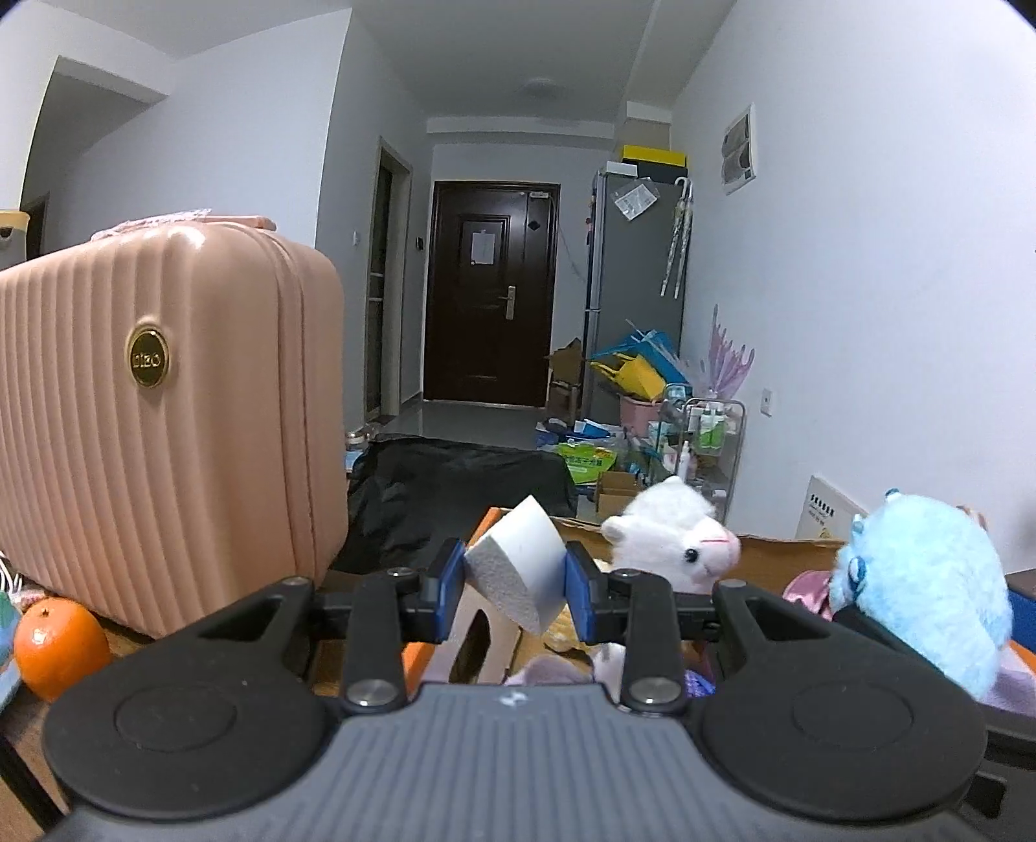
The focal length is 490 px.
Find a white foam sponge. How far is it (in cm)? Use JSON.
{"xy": [518, 564], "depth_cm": 13.1}
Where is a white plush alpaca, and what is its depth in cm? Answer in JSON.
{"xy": [680, 538], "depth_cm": 20.8}
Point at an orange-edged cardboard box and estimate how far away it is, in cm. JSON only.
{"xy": [777, 548], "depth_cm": 28.5}
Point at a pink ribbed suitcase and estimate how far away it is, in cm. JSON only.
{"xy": [162, 421], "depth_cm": 17.0}
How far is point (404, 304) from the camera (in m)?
3.818
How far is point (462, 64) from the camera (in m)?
2.687
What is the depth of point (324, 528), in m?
0.277
